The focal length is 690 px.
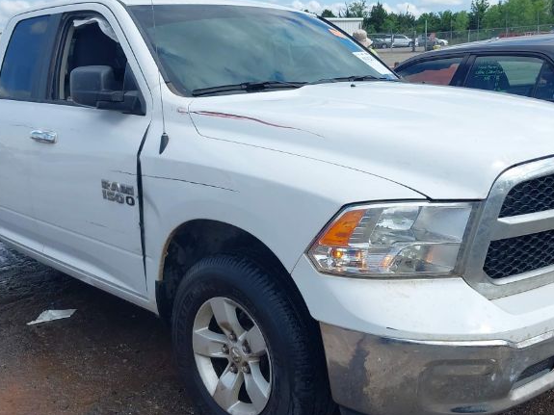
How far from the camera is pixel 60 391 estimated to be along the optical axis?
3577 mm

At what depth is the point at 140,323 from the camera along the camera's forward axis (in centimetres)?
445

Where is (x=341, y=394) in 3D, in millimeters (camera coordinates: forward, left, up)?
(2342, -221, -639)

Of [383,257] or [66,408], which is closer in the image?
[383,257]

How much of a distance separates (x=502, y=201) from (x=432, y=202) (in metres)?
0.23

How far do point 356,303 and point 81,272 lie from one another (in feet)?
6.69

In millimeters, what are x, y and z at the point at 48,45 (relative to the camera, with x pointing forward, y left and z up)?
(4166, 1378, 976)

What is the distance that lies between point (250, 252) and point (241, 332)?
33 centimetres

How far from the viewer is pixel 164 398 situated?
11.4 feet

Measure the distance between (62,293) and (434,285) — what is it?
3.56 metres

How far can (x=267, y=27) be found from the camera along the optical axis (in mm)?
3876

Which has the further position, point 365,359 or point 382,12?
point 382,12

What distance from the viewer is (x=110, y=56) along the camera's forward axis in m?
3.98

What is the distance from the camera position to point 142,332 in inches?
169

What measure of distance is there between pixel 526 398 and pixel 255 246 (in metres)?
1.13

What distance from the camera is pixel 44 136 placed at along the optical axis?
380 cm

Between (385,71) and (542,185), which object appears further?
(385,71)

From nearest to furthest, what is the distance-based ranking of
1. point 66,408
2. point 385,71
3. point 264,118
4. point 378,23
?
point 264,118 → point 66,408 → point 385,71 → point 378,23

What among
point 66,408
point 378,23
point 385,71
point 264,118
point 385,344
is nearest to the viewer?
point 385,344

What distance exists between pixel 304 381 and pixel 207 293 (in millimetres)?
578

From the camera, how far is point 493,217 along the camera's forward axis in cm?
227

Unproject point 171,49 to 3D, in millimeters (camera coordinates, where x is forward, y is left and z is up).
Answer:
(3405, 517, 777)

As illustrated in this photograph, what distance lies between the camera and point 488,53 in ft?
18.6
